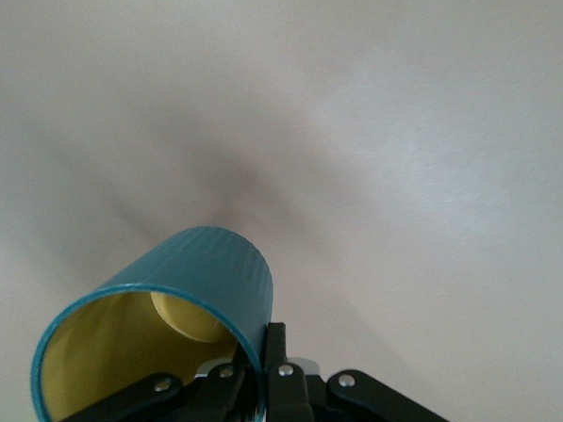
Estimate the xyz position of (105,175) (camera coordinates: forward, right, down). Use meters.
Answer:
(0.340, -0.163, -0.033)

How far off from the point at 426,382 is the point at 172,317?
0.802 ft

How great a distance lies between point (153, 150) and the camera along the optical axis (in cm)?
32.8

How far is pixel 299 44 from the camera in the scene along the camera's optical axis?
0.292m

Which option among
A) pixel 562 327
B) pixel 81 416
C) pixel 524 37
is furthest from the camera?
pixel 562 327

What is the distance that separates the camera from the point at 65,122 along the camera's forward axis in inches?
13.29

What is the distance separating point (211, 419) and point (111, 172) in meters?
0.299

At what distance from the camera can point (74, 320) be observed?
13.1 cm

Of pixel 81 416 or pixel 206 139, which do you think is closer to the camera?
pixel 81 416

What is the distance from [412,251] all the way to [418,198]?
0.045m

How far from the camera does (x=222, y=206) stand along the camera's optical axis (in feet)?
1.069

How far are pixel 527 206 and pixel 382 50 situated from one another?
0.169 metres

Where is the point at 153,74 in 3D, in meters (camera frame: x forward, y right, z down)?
(0.316, -0.111, -0.118)

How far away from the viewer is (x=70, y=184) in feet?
1.139

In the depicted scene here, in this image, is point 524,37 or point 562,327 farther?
point 562,327

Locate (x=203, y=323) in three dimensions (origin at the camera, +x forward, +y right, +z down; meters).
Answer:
(0.203, -0.043, 0.062)

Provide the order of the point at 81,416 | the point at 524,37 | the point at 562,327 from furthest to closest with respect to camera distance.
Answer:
1. the point at 562,327
2. the point at 524,37
3. the point at 81,416

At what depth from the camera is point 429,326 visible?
31.3 centimetres

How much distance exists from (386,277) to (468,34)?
0.202 m

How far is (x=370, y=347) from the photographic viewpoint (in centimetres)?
32.5

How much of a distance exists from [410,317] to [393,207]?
0.099 meters

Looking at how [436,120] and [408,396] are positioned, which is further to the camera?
[408,396]

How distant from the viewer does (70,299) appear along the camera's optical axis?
0.369 meters
